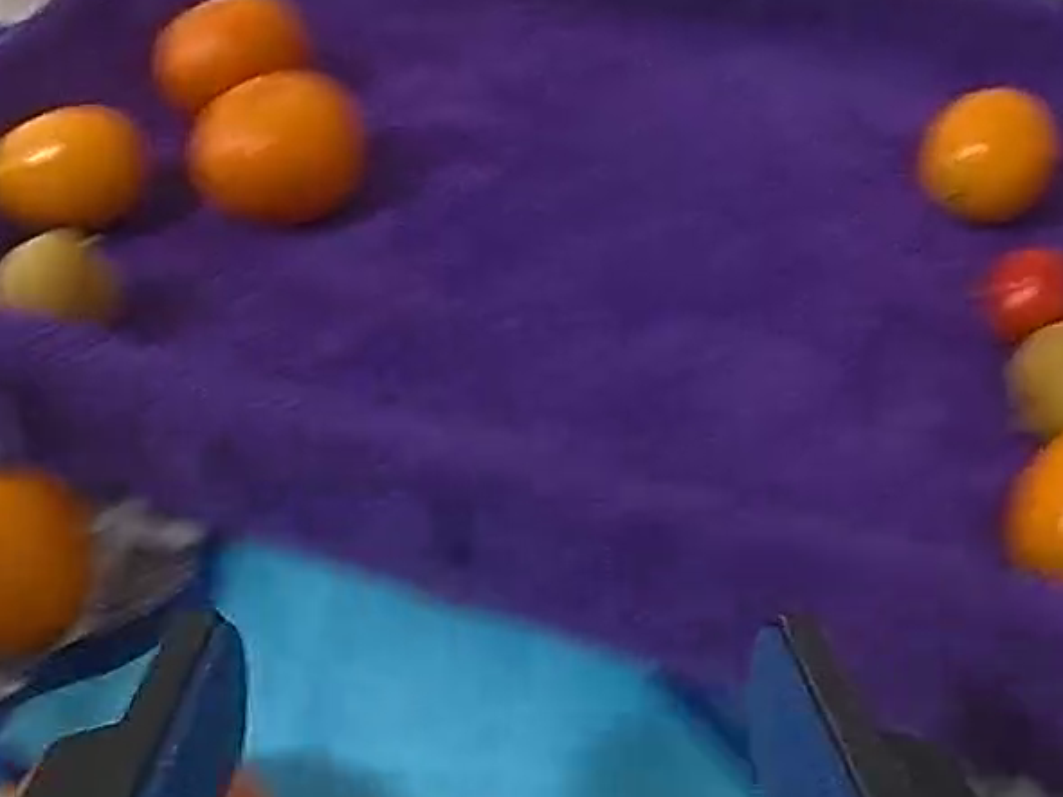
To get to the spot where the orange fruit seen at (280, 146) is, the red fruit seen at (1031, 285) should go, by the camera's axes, 16.2 cm to the left, 3.4 cm up and 3.9 cm forward.
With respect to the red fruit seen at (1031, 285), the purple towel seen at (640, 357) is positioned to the left in the frame.
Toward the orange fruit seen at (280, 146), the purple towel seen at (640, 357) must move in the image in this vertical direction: up.
